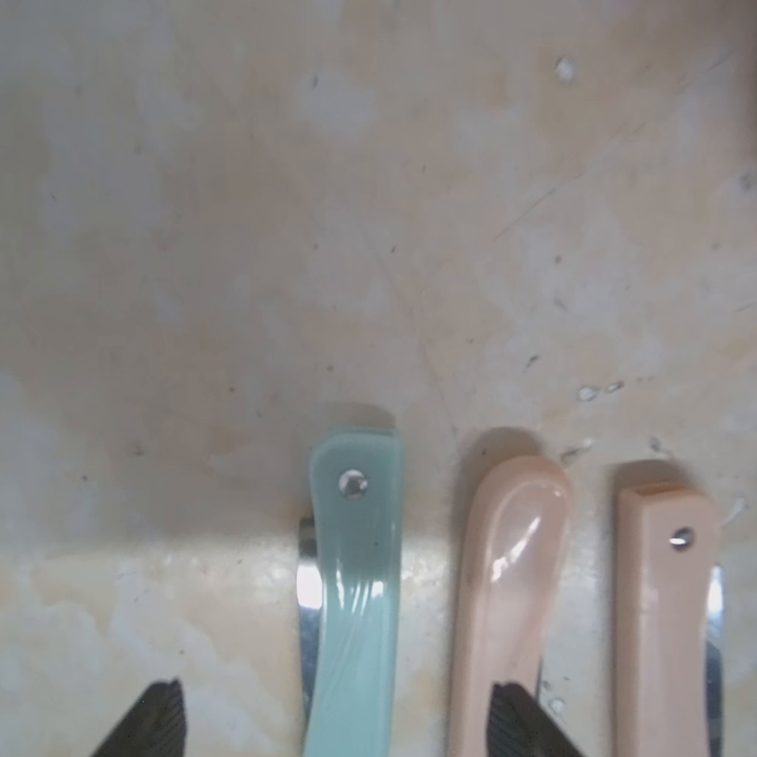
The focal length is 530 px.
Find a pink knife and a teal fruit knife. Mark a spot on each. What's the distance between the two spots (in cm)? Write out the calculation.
Pink knife: at (502, 592), depth ≈ 12.3 cm
Teal fruit knife: at (352, 636), depth ≈ 13.1 cm
Offset in the image plane ≈ 3.6 cm
Depth offset = 13.1 − 12.3 = 0.8 cm
Straight-line distance = √(offset in the image plane² + depth offset²) = √(3.6² + 0.8²) = 3.7 cm
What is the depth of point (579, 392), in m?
0.119
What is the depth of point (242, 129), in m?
0.108
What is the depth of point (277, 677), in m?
0.135
